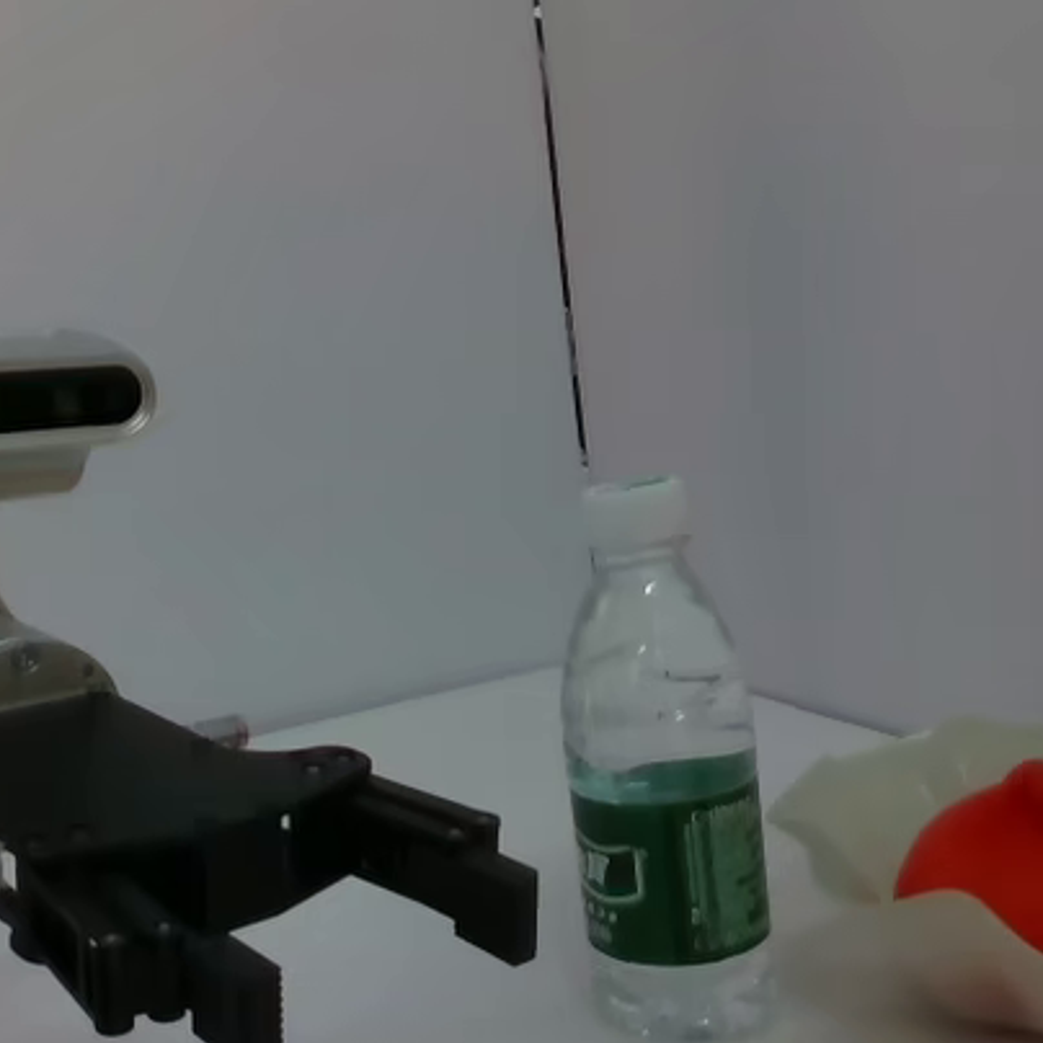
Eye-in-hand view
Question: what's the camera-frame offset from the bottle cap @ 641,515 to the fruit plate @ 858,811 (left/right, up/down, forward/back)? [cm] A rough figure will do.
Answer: 9 centimeters to the right, 10 centimeters down and 8 centimeters forward

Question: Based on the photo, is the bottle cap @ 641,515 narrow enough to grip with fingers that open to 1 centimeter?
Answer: no

